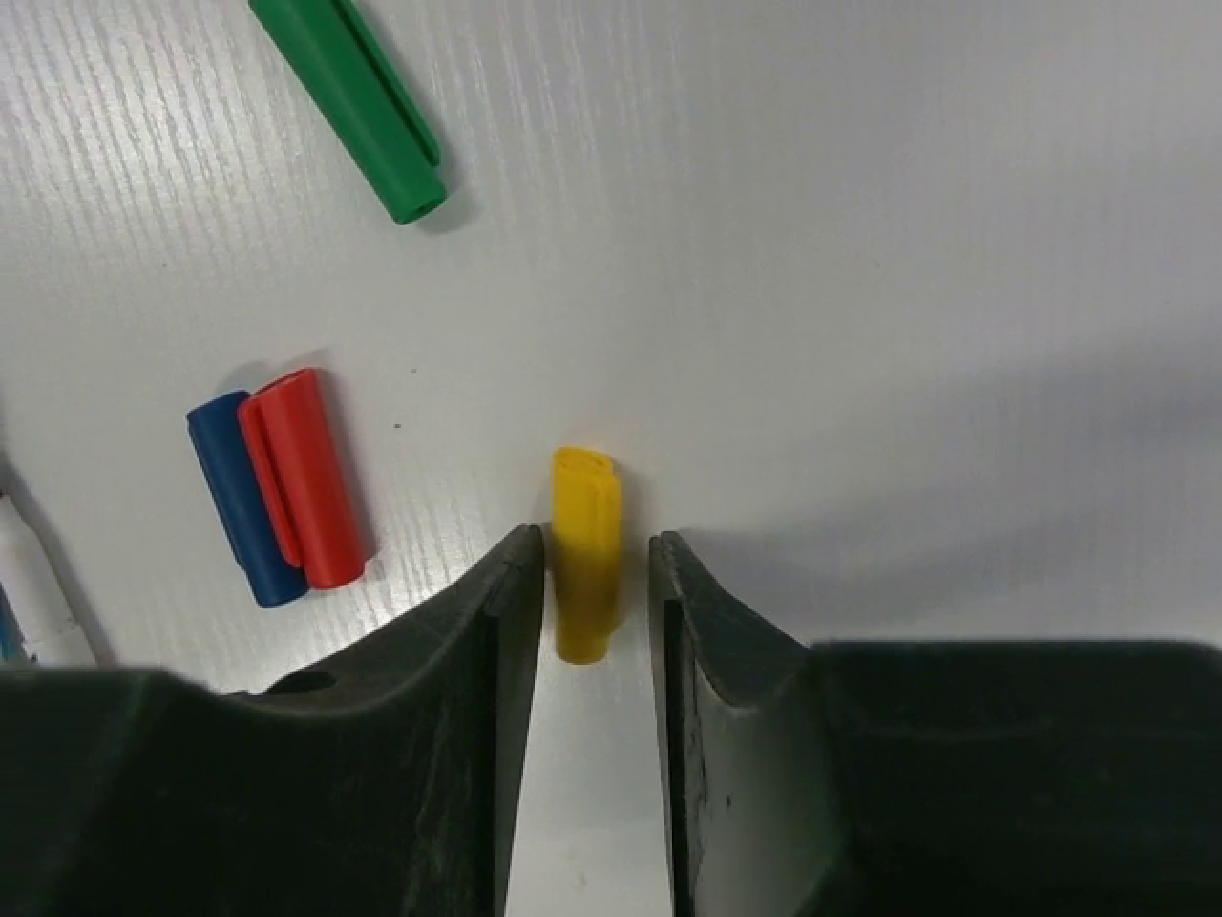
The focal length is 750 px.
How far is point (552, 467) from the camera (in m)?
0.14
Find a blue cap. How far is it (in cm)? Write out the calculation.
Location: (277, 581)
Edges: (214, 400), (278, 604)
Size in pixels = √((278 − 214)² + (604 − 400)²) = 214 px
Physical size ≈ 4.1 cm
Depth = focal length × physical size / size in pixels = 750 × 4.1 / 214 = 14.4 cm
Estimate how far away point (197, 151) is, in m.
0.13
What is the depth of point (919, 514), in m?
0.15
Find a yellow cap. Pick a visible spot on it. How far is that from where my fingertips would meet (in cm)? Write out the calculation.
Where the fingertips would meet: at (610, 538), depth ≈ 14.9 cm
Yellow cap: at (587, 507), depth ≈ 14.0 cm
Ahead = object depth − fingertip depth = 14.0 − 14.9 = -0.9 cm
Right of the fingertips ≈ -0.4 cm
Down from the fingertips ≈ -0.7 cm
Distance = √(ahead² + right² + down²) = √((-0.9)² + (-0.4)² + (-0.7)²) = 1.2 cm
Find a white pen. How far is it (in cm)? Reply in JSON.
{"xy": [48, 631], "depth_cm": 15.1}
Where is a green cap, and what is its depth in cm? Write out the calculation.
Location: (325, 39)
Edges: (325, 116), (392, 71)
Size in pixels = √((392 − 325)² + (116 − 71)²) = 81 px
Physical size ≈ 1.4 cm
Depth = focal length × physical size / size in pixels = 750 × 1.4 / 81 = 13.0 cm
